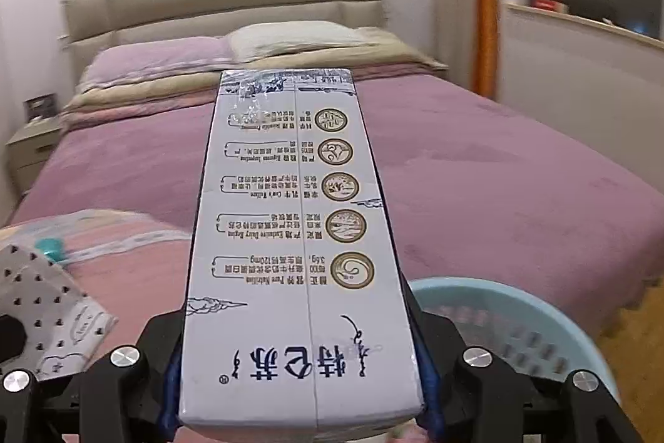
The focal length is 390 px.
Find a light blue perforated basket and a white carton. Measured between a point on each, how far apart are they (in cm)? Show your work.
Light blue perforated basket: pixel (514, 324), depth: about 31.8 cm
White carton: pixel (298, 349), depth: about 8.0 cm
Offset in the image plane: about 22.6 cm
Depth offset = 31.8 - 8.0 = 23.8 cm
Total distance = sqrt(offset in the image plane^2 + depth offset^2) = sqrt(22.6^2 + 23.8^2) = 32.8 cm
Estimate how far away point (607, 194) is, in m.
0.759
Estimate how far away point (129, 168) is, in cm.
102.8
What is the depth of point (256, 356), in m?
0.079
